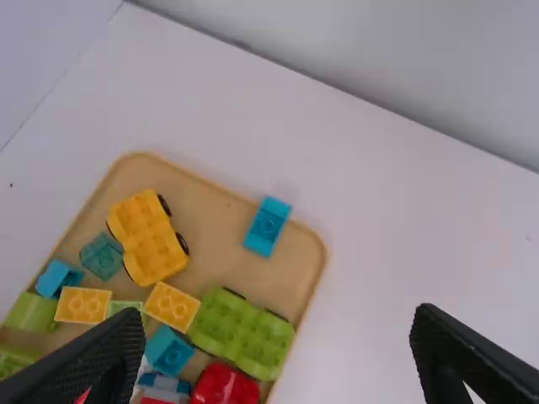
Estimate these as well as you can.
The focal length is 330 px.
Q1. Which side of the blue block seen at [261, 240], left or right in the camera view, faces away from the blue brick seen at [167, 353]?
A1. right

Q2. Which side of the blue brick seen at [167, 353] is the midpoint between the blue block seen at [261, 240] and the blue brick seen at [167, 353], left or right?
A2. right

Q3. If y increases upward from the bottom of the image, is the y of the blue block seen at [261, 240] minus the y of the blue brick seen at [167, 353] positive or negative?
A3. positive

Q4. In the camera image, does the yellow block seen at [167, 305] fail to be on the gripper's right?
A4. yes

